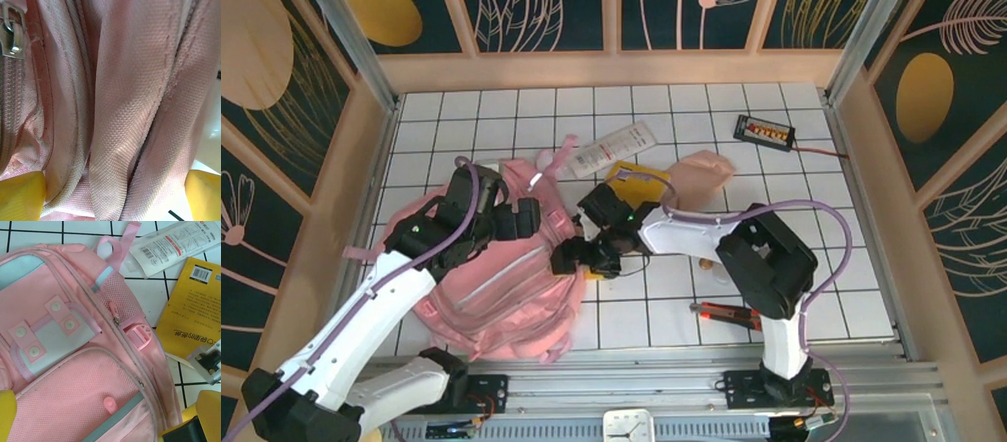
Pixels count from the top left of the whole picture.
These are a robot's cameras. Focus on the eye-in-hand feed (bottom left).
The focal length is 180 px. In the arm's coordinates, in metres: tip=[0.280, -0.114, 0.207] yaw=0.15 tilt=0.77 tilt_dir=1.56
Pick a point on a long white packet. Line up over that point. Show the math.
Long white packet: pixel (177, 241)
Spot straight below the gripper: (88, 393)
Offset right in the picture ~ 0.186 m
Offset up in the picture ~ 0.304 m
Picture right, in the arm's axes = (cos(yaw), sin(yaw)) = (cos(0.15), sin(0.15)) = (0.989, 0.149)
Picture up, in the arm's axes = (-sin(yaw), cos(yaw)) = (-0.149, 0.989)
Move = offset right * picture right + offset up * picture up = 0.186 * (0.989, 0.149) + 0.304 * (-0.149, 0.989) = (0.139, 0.328) m
Goal = tip + move = (0.280, -0.114) + (0.139, 0.328) = (0.419, 0.214) m
Length of the move = sqrt(0.139**2 + 0.328**2) = 0.356 m
Lined up already (within 0.02 m)? 0.356 >= 0.02, so no
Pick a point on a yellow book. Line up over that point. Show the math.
Yellow book: pixel (205, 313)
Spot straight below the gripper: (88, 393)
Offset right in the picture ~ 0.208 m
Offset up in the picture ~ 0.134 m
Picture right, in the arm's axes = (cos(yaw), sin(yaw)) = (cos(0.15), sin(0.15)) = (0.989, 0.149)
Picture up, in the arm's axes = (-sin(yaw), cos(yaw)) = (-0.149, 0.989)
Move = offset right * picture right + offset up * picture up = 0.208 * (0.989, 0.149) + 0.134 * (-0.149, 0.989) = (0.186, 0.164) m
Goal = tip + move = (0.280, -0.114) + (0.186, 0.164) = (0.466, 0.050) m
Length of the move = sqrt(0.186**2 + 0.164**2) = 0.248 m
Lined up already (within 0.02 m)? 0.248 >= 0.02, so no
